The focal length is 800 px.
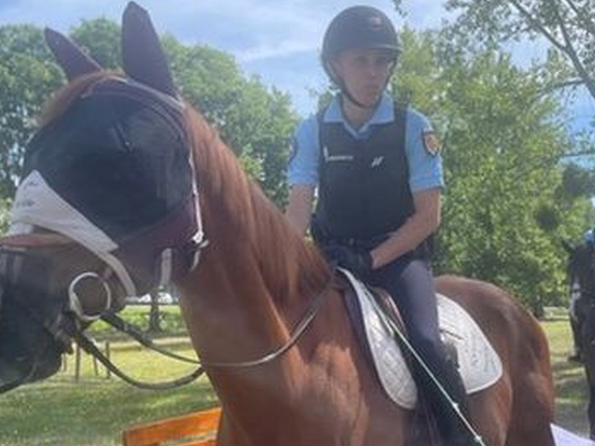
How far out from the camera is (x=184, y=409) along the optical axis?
1269cm

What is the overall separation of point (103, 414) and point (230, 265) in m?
11.0

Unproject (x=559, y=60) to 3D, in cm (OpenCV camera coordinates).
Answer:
(581, -359, 1755)

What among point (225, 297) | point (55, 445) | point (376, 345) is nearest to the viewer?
point (225, 297)

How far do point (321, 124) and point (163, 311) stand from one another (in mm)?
37421

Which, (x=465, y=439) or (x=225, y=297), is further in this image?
(x=465, y=439)

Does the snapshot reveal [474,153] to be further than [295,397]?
Yes

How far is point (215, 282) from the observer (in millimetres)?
2615

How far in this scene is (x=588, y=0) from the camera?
16.4 metres

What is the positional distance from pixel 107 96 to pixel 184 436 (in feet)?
17.1

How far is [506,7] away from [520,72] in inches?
58.6

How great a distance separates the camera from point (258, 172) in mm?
36102

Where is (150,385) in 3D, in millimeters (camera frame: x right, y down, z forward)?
(-494, 546, 2725)

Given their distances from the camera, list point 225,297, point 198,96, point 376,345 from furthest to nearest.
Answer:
point 198,96 > point 376,345 > point 225,297

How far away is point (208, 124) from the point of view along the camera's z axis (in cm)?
273

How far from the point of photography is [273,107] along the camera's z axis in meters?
46.0

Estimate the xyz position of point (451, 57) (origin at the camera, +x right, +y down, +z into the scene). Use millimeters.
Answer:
(3495, -3741, 18136)

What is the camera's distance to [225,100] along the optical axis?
141 feet

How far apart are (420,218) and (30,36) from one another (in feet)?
130

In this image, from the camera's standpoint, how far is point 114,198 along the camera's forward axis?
2250 millimetres

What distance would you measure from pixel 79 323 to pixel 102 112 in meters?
0.60

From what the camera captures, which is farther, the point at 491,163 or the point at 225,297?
the point at 491,163

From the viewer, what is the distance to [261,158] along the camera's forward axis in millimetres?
41978
